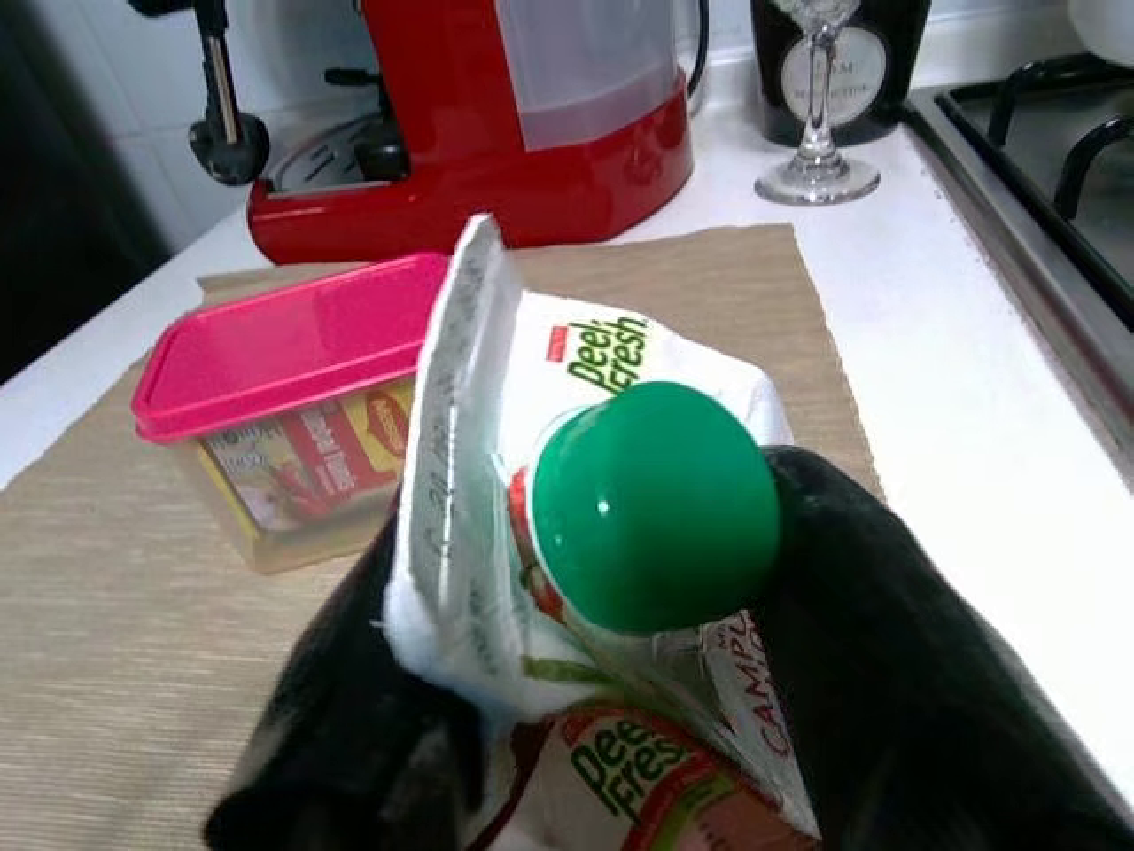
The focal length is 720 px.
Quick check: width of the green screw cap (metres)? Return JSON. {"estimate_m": 0.025}
